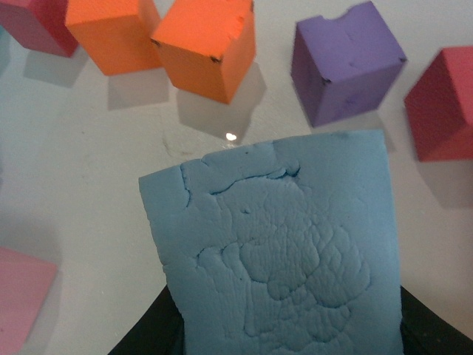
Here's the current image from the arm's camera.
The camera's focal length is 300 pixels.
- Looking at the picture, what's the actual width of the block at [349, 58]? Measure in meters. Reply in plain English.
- A grasp on the block at [349, 58] requires a jaw opening of about 0.085 m.
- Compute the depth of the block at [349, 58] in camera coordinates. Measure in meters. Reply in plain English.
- Measured from the camera, the block at [349, 58] is 0.201 m away.
